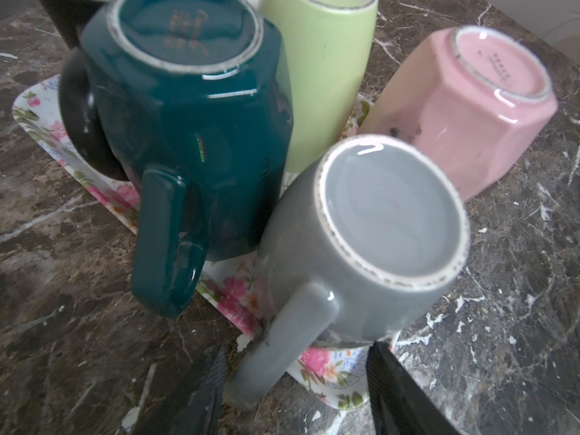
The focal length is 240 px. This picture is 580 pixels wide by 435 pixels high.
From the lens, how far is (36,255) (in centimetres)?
15.1

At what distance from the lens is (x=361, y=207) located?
75 mm

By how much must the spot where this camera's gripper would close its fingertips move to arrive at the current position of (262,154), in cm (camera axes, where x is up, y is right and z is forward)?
(7.4, -1.3, 0.2)

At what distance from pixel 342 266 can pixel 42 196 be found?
0.206m

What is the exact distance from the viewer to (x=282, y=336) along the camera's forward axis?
0.265 feet

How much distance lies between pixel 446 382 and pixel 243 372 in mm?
145

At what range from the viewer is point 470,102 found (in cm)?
9.8

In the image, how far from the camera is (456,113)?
0.335 feet

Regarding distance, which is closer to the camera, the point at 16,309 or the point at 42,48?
the point at 16,309

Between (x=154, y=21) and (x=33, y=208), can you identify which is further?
(x=33, y=208)

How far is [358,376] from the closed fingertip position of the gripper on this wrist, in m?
0.071

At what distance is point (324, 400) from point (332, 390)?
0.033 feet

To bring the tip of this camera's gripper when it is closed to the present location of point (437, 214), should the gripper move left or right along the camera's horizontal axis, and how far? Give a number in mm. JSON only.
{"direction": "right", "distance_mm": 45}

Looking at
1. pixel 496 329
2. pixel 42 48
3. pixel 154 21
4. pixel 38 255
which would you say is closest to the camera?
pixel 154 21

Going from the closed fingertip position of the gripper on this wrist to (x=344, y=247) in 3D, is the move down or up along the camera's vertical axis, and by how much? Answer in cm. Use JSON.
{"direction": "up", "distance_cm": 4.2}

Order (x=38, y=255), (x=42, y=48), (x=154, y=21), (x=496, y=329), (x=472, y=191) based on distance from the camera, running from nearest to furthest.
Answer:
1. (x=154, y=21)
2. (x=472, y=191)
3. (x=38, y=255)
4. (x=496, y=329)
5. (x=42, y=48)

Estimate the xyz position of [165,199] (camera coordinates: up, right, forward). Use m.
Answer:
(0.006, -0.044, 0.087)

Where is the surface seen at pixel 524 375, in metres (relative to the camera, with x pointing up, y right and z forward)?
(-0.104, 0.165, 0.167)

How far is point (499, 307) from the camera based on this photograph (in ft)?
0.606

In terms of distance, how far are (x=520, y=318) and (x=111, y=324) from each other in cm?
28.4

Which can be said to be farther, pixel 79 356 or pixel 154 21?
pixel 79 356

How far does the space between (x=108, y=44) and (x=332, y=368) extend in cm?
17.0

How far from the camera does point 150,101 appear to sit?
7.1 centimetres

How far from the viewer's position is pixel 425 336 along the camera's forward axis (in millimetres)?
167

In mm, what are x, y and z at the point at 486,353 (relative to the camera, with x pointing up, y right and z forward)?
(-90, 139, 169)

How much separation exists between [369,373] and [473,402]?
0.124m

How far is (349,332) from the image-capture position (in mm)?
81
